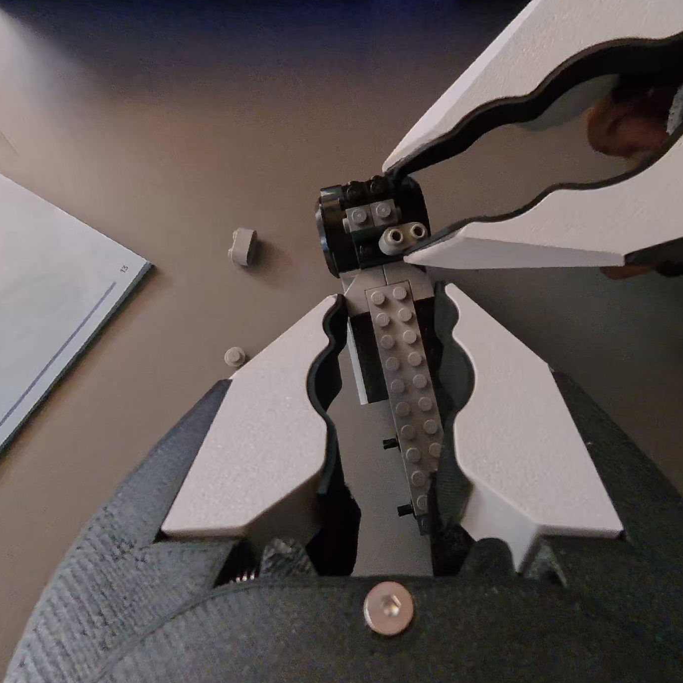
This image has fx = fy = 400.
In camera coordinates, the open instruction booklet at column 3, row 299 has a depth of 7 inches.
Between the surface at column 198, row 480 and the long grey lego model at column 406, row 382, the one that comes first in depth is the surface at column 198, row 480.
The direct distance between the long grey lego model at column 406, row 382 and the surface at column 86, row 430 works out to 5 inches.
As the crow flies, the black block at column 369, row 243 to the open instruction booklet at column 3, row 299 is 6 inches.
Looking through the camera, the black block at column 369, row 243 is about 5 inches away.
